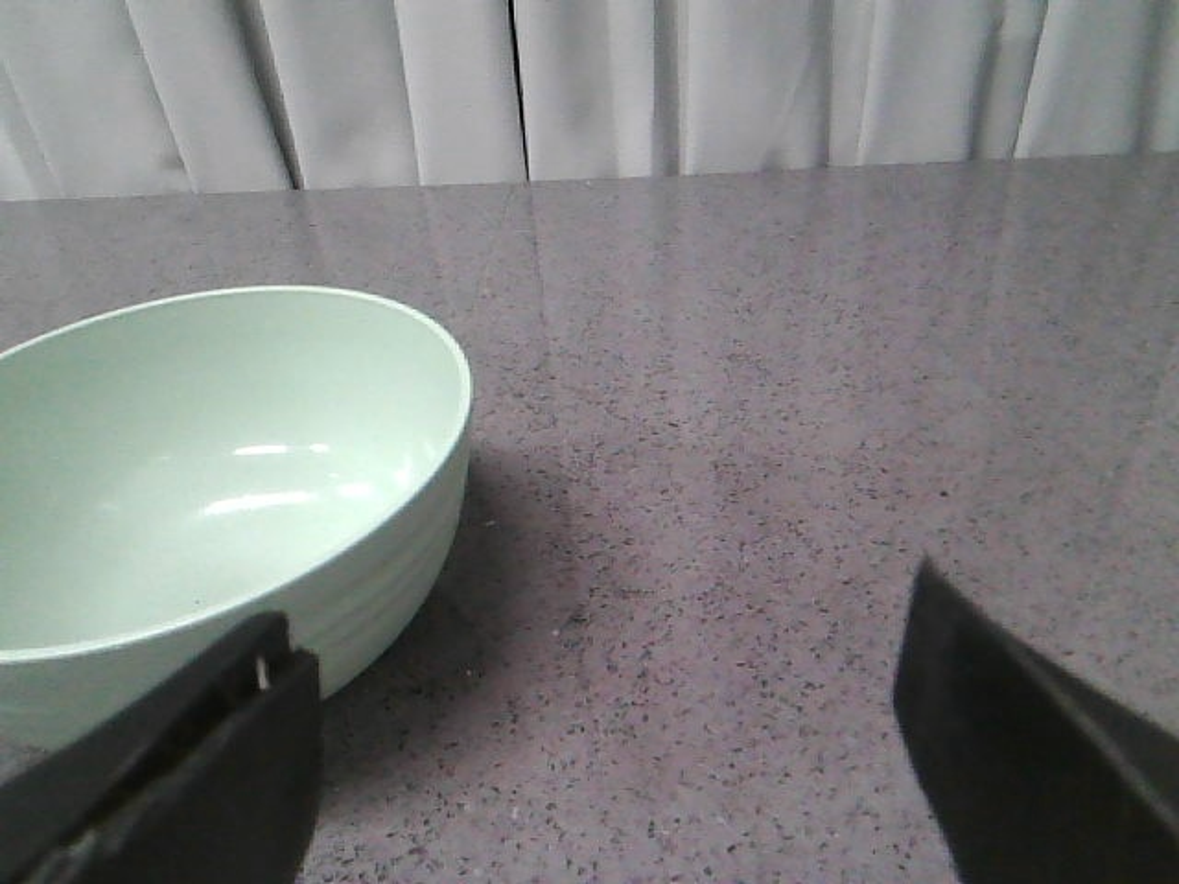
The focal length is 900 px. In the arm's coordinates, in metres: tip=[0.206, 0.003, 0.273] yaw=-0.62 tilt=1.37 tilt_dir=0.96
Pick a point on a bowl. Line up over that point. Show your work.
Bowl: pixel (227, 455)
Going straight down, the gripper lands: below the picture
Gap right in the picture ≈ -0.167 m
Gap up in the picture ≈ 0.239 m
Picture right, in the arm's axes = (cos(yaw), sin(yaw)) = (cos(-0.62), sin(-0.62)) = (0.814, -0.581)
Picture up, in the arm's axes = (-sin(yaw), cos(yaw)) = (0.581, 0.814)
Move = gap right × picture right + gap up × picture up = -0.167 × (0.814, -0.581) + 0.239 × (0.581, 0.814) = (0.003, 0.292) m
Goal = tip + move = (0.206, 0.003) + (0.003, 0.292) = (0.209, 0.295) m
Length of the move = √(0.003² + 0.292²) = 0.292 m
Lined up already (within 0.02 m)? 0.292 ≥ 0.02, so no
